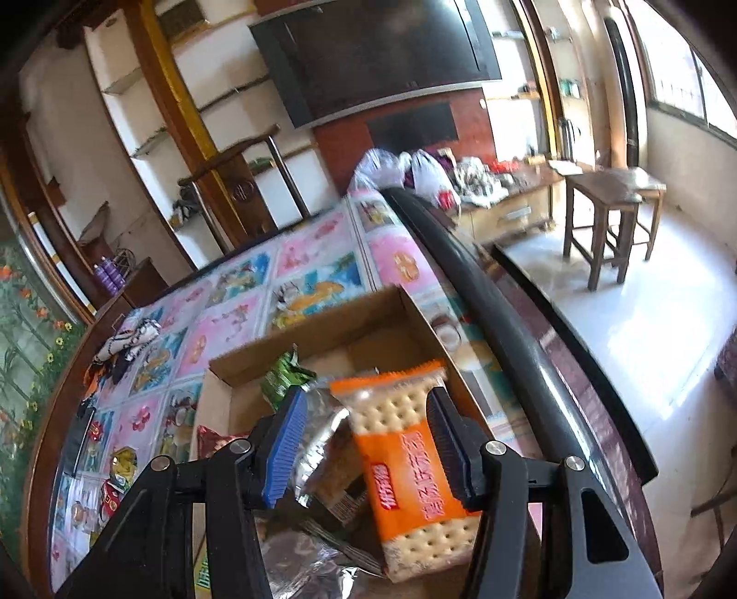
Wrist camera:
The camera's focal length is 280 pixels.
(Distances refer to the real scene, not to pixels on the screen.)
### Work out how far pixel (526, 147) is from pixel (304, 494). Reply in plain English.
About 223 cm apart.

### Work out how far pixel (570, 463) is from pixel (558, 231). Reply in plain English.
About 187 cm apart.

### Work out how far pixel (569, 146) is from pixel (162, 325). Reply in plain English.
About 232 cm apart.

